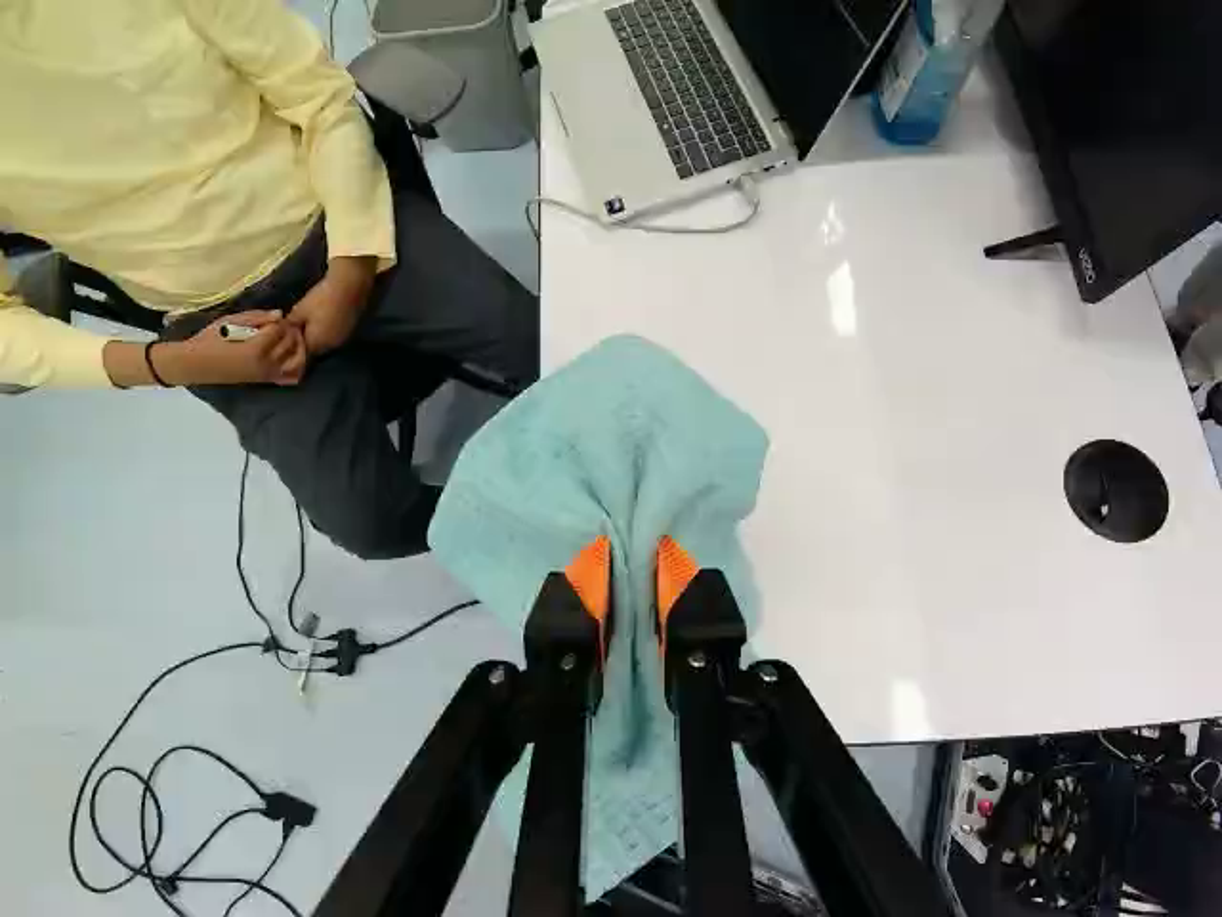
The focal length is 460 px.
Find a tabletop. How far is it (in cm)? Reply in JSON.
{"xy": [896, 442], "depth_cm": 40.5}
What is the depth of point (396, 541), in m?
0.70
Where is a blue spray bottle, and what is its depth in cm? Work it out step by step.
Position in the image: (921, 79)
Edge pixels: (893, 48), (964, 81)
Apparent size = sqrt((964 - 893)**2 + (81 - 48)**2) = 78 px
True size ~ 7.5 cm
Depth = focal length * true size / apparent size = 460 * 7.5 / 78 = 44.2 cm
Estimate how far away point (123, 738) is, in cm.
116.6
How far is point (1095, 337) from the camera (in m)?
0.41
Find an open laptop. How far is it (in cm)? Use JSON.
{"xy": [678, 107], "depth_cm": 50.1}
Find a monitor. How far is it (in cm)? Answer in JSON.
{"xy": [1127, 115], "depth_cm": 33.2}
